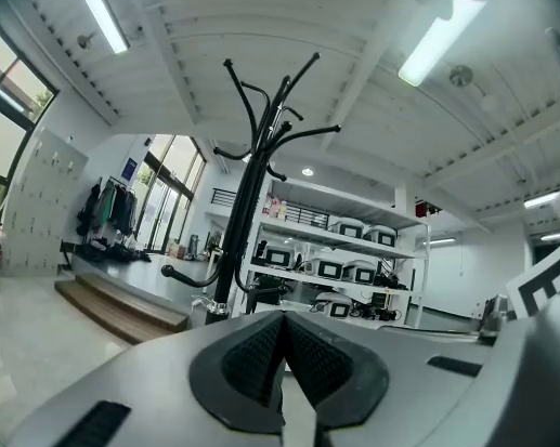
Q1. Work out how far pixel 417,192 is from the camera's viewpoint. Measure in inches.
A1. around 86.6 in

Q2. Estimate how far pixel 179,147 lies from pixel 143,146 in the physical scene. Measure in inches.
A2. around 77.7 in

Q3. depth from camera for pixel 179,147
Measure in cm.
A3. around 476.3 cm

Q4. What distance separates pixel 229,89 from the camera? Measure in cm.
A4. around 160.1 cm

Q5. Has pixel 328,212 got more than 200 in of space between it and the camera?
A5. no

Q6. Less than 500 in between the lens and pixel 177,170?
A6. yes

